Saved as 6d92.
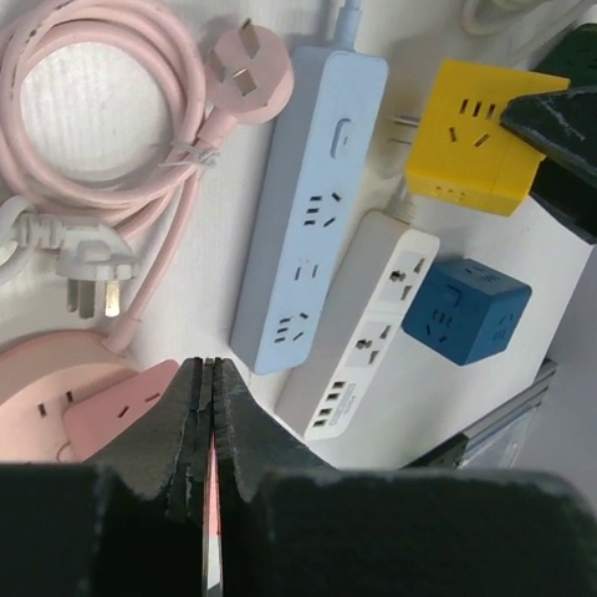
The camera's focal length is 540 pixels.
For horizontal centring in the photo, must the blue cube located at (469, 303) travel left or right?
Left.
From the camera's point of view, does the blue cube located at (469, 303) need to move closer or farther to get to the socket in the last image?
Closer.
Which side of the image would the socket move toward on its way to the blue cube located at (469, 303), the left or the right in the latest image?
Right.
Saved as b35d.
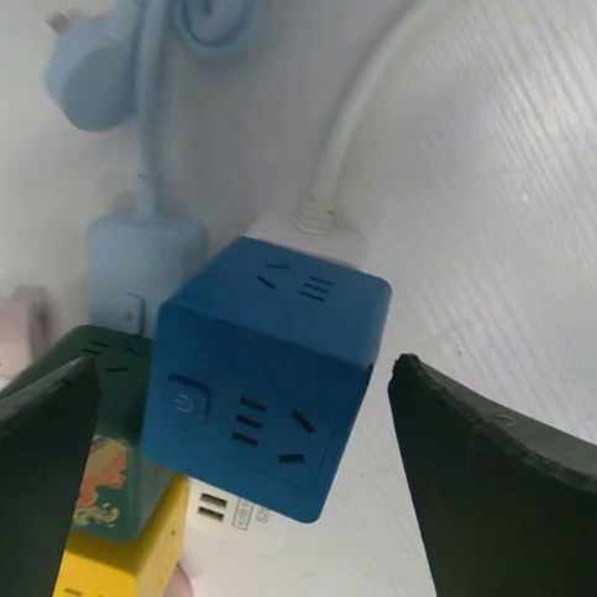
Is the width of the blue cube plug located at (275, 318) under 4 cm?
No.
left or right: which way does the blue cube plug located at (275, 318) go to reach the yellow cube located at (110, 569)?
Left.
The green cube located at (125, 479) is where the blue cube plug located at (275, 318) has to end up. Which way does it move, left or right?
Left.
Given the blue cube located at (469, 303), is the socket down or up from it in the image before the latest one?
Up.
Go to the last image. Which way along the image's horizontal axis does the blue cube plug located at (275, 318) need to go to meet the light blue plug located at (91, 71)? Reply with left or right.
Left.
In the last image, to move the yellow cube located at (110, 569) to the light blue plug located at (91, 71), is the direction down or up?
Up.
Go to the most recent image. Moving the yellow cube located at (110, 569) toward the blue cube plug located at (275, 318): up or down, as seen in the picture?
Up.
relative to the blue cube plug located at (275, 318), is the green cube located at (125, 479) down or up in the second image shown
Down.
